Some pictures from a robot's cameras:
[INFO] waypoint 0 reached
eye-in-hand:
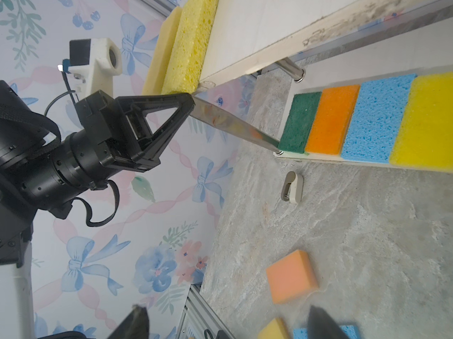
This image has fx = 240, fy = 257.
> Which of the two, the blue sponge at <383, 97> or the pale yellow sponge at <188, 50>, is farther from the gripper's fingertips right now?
blue sponge
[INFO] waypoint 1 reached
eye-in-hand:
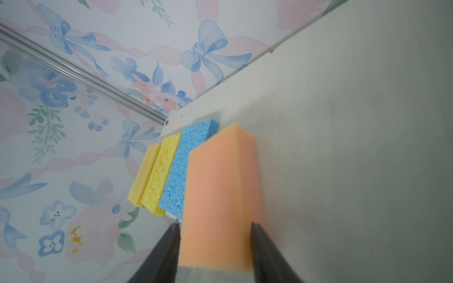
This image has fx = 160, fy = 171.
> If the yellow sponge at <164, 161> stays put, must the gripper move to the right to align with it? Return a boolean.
False
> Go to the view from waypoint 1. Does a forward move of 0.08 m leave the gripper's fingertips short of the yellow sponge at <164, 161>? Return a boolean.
True
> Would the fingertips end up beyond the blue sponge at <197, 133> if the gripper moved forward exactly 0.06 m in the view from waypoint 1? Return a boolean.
False
